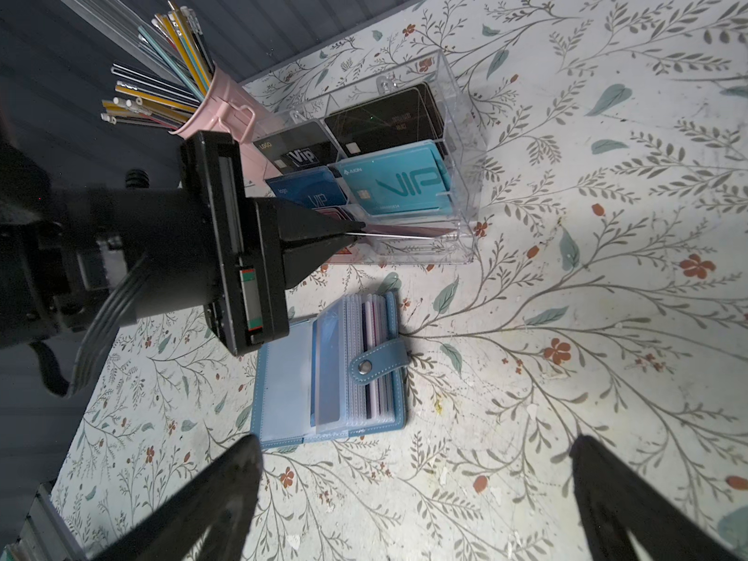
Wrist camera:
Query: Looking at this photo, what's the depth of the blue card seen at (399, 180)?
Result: 24cm
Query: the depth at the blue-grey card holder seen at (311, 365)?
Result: 28cm
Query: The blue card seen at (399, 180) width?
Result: 5cm
